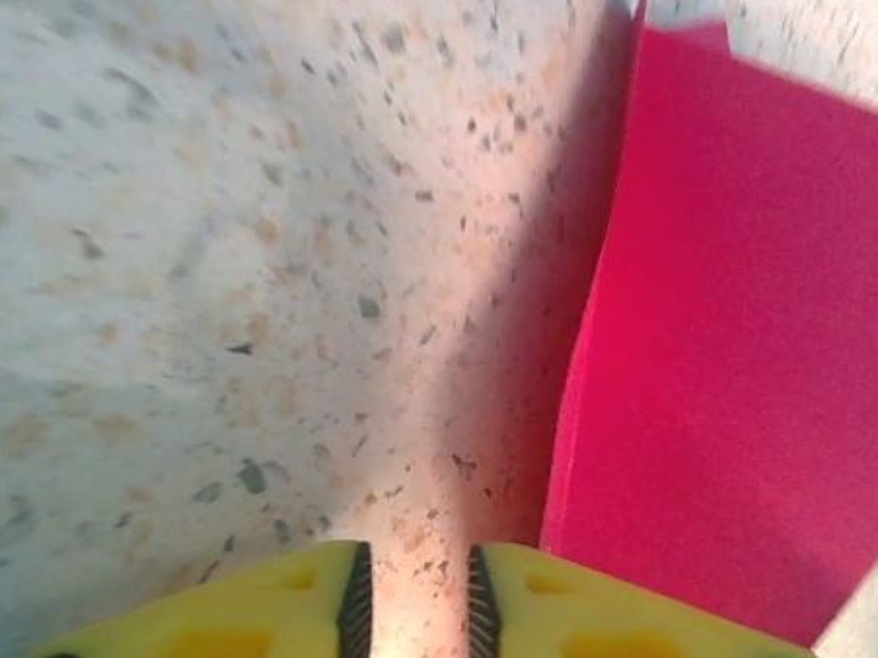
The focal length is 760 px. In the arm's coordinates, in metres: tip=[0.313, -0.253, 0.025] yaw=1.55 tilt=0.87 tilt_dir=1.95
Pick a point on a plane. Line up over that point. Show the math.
Plane: pixel (781, 363)
Where the gripper would land: (339, 538)
Offset right in the picture ≈ 0.065 m
Offset up in the picture ≈ 0.019 m
Picture right, in the arm's axes = (cos(yaw), sin(yaw)) = (cos(1.55), sin(1.55)) = (0.021, 1.000)
Picture up, in the arm's axes = (-sin(yaw), cos(yaw)) = (-1.000, 0.021)
Move = offset right * picture right + offset up * picture up = 0.065 * (0.021, 1.000) + 0.019 * (-1.000, 0.021) = (-0.018, 0.065) m
Target = tip + move = (0.313, -0.253) + (-0.018, 0.065) = (0.295, -0.188) m
Length of the move = sqrt((-0.018)^2 + 0.065^2) = 0.067 m
Lined up before the move (within 0.02 m)? 0.067 >= 0.02, so no
